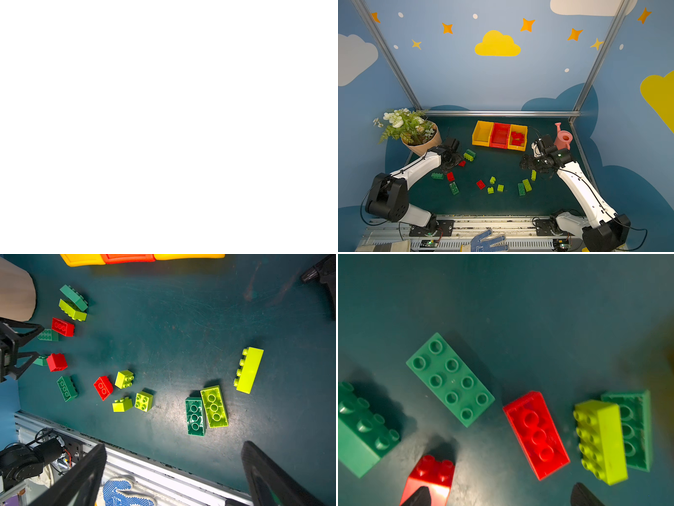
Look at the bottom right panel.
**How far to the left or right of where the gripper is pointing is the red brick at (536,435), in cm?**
Right by 3.3 centimetres.

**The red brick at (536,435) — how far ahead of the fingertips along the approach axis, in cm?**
4.7 centimetres.

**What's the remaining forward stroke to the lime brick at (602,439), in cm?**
4.2 centimetres.

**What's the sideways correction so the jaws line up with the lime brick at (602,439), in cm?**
Right by 8.6 centimetres.

